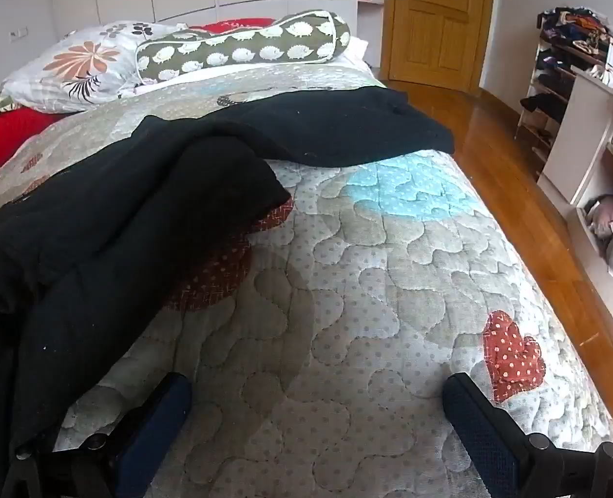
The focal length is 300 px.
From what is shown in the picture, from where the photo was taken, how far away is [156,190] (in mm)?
123

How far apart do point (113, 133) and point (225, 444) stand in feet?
1.227

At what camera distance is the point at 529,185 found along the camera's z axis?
119.0 centimetres

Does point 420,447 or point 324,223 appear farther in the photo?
point 324,223

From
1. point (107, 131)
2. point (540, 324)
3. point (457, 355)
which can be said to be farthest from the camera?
point (107, 131)

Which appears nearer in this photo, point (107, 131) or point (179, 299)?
point (179, 299)

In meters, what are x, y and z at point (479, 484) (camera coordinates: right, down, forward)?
(0.060, 0.078, 0.067)

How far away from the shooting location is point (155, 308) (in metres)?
0.114

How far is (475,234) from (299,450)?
0.149 metres

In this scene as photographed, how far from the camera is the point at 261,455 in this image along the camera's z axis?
0.262ft

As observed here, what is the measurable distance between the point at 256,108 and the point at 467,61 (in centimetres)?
296.2

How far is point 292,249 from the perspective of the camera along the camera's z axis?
14.2 centimetres

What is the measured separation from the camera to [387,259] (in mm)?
138

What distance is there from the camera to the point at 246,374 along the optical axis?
0.101 meters

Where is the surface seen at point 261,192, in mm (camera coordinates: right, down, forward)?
(-19, -25, 129)

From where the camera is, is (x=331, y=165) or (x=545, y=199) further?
(x=545, y=199)

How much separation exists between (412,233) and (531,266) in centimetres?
99.2

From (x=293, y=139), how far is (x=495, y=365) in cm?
17.8

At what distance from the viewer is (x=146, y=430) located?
65 mm

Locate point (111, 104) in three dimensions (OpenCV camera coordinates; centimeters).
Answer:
(-34.2, -27.2, 41.1)

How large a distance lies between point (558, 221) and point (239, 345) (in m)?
1.468

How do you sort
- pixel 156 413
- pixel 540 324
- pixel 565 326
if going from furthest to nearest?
pixel 565 326
pixel 540 324
pixel 156 413

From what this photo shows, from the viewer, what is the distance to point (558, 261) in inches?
33.10
